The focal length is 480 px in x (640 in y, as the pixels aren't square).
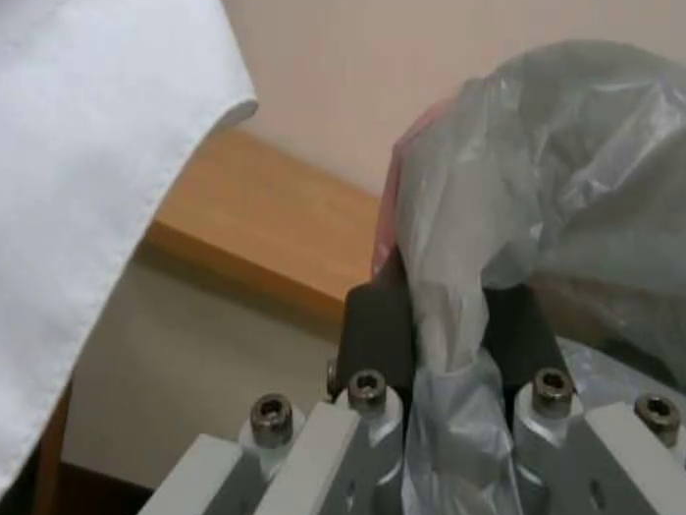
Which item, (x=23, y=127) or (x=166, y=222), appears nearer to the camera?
(x=23, y=127)

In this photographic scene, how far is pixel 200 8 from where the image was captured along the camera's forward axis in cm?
8.2

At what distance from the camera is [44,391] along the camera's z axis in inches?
2.54

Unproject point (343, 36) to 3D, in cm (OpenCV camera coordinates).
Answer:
(0.2, -20.6, 60.9)

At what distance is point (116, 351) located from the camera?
33.1 centimetres

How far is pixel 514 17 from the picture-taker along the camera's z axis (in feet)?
1.996

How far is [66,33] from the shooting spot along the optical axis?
0.074 meters

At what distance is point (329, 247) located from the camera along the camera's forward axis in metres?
0.394

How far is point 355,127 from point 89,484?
1.381ft

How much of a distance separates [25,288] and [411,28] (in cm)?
60.0

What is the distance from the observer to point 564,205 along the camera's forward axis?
0.122 meters

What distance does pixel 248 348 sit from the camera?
331 millimetres

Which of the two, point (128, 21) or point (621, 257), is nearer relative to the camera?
point (128, 21)

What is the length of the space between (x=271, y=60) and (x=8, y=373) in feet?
1.916

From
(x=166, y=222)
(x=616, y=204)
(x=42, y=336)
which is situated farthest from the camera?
(x=166, y=222)

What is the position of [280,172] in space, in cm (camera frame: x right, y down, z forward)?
(-6.8, -7.0, 54.3)

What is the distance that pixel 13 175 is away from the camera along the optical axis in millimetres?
67

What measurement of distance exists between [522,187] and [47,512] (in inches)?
14.99

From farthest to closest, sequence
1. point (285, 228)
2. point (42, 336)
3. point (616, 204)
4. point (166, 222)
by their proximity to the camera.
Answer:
1. point (285, 228)
2. point (166, 222)
3. point (616, 204)
4. point (42, 336)

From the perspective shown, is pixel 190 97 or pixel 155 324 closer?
pixel 190 97

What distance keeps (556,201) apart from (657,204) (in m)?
0.027

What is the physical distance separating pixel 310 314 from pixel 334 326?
18mm

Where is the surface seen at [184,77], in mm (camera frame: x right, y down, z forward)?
(-24, -20, 75)
